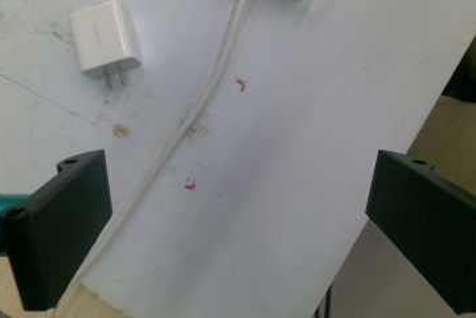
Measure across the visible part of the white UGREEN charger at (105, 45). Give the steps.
Real size ≈ 4.8 cm
Edge pixels: (78, 53), (135, 37)
Apparent size = √((135 - 78)² + (53 - 37)²) = 59 px
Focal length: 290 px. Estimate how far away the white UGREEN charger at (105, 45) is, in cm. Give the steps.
Depth = focal length × real size / apparent size = 290 × 4.8 / 59 = 23.6 cm
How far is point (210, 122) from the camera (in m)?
0.248
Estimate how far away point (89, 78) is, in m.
0.258
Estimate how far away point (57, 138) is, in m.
0.263
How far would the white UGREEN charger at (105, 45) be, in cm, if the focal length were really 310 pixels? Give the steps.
Depth = focal length × real size / apparent size = 310 × 4.8 / 59 = 25.2 cm
